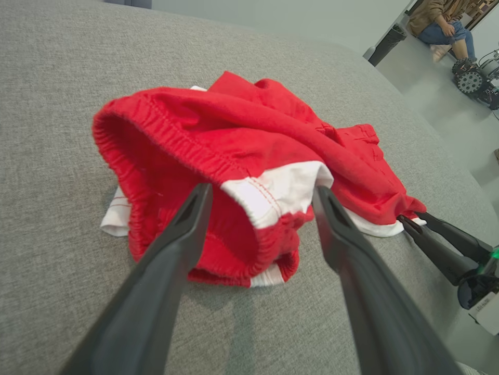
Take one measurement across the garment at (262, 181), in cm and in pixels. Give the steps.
Physical size ~ 14.0 cm
Endpoints: (227, 72), (292, 274)
Size in pixels = sqrt((292 - 227)**2 + (274 - 72)**2) = 212 px
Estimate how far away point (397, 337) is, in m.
0.053
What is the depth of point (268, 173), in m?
0.122
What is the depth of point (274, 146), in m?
0.126
